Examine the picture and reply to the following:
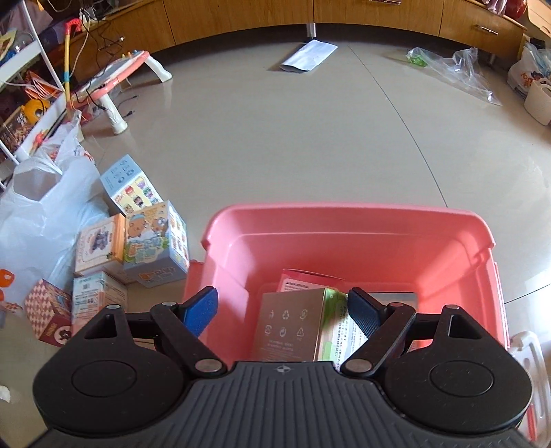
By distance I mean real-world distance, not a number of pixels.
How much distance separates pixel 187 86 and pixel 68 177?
0.535 m

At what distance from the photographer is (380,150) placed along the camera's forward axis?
46.5 cm

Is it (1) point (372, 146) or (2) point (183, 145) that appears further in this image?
(2) point (183, 145)

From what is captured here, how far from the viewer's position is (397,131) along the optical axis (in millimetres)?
493

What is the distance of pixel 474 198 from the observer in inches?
15.32

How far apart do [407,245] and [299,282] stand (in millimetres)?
121

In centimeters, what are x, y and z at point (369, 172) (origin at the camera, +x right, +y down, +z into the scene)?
(15.9, -10.3, 43.7)

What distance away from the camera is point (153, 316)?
0.084 metres

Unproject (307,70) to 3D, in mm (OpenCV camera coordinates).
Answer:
(76, -473, 651)

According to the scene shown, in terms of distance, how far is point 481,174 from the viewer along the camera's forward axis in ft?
1.369

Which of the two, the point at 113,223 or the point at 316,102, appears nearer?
the point at 113,223

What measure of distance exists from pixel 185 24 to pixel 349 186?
83.0 centimetres

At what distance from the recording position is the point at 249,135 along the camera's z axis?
51.6 centimetres

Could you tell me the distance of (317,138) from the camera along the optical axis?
493mm

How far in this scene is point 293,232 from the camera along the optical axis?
24.3 centimetres

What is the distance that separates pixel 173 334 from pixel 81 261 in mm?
349

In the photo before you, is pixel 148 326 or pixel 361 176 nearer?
pixel 148 326

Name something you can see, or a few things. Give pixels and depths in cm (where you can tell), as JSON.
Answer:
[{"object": "white plastic bag", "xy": [45, 207]}, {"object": "pink bin", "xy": [348, 221], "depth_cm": 22.5}, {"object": "pink box", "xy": [303, 277], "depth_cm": 27.0}]
